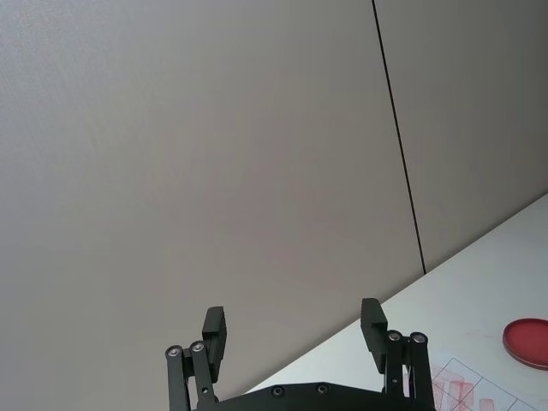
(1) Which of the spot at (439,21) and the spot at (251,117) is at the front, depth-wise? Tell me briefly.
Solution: It's the spot at (251,117).
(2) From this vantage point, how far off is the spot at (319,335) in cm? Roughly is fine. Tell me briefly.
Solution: 49 cm from the camera.
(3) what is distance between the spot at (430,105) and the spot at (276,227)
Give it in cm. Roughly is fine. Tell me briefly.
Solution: I'd say 32 cm.
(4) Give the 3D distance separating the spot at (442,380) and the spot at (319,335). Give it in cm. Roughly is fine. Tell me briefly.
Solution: The distance is about 19 cm.
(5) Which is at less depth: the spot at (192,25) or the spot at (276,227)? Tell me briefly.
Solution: I'd say the spot at (192,25).
